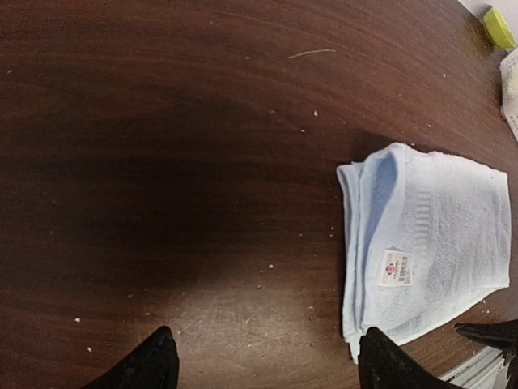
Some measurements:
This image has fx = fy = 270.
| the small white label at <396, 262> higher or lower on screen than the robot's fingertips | Higher. |
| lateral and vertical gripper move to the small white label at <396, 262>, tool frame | Right 109 millimeters; down 47 millimeters. |
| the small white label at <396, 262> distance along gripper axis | 108 millimeters. |
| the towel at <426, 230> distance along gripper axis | 134 millimeters. |
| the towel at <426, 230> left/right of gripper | Right. |
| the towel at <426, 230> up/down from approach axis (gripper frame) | Down 31 millimeters. |
